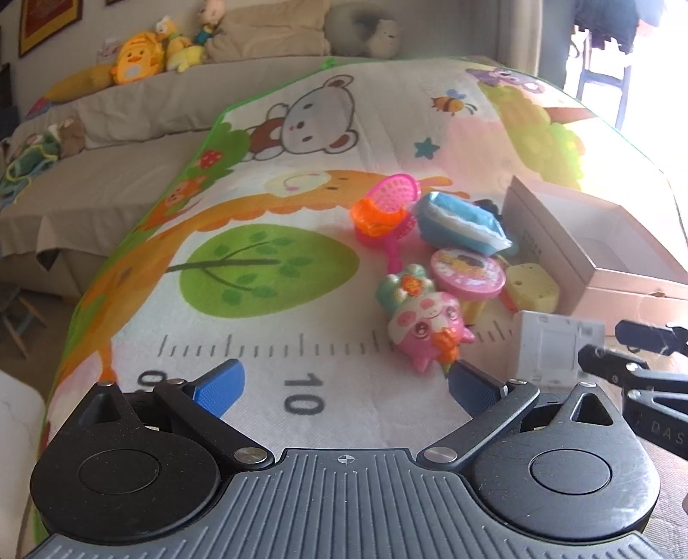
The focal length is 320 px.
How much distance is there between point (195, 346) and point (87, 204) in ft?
2.435

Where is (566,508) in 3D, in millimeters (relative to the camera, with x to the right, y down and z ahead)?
(41, 41, 37)

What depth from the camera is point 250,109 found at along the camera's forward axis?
67.0 cm

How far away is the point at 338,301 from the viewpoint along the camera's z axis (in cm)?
24.9

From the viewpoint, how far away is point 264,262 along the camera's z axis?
0.285m

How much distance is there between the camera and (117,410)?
0.224 feet

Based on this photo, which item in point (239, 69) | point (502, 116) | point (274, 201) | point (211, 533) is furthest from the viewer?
point (239, 69)

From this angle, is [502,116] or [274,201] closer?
[274,201]

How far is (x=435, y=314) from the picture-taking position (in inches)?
7.45

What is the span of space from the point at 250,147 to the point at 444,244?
557 mm

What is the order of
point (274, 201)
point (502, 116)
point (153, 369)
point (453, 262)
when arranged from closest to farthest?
point (153, 369), point (453, 262), point (274, 201), point (502, 116)

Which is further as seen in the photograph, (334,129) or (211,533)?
(334,129)

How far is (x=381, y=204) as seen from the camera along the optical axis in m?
0.309

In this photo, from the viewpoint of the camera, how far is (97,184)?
68.5cm

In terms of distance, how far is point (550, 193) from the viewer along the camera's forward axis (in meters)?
0.337

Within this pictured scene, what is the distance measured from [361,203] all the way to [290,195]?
121 millimetres

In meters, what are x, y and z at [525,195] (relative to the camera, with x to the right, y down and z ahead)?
(0.197, -0.096, 0.302)

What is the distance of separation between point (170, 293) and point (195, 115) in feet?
3.634

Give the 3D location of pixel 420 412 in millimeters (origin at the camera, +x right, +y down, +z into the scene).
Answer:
(45, 76, 175)

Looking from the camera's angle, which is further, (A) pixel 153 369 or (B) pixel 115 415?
(A) pixel 153 369

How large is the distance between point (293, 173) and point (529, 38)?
787 mm

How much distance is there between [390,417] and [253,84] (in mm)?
1179

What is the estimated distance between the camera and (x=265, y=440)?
0.155 metres
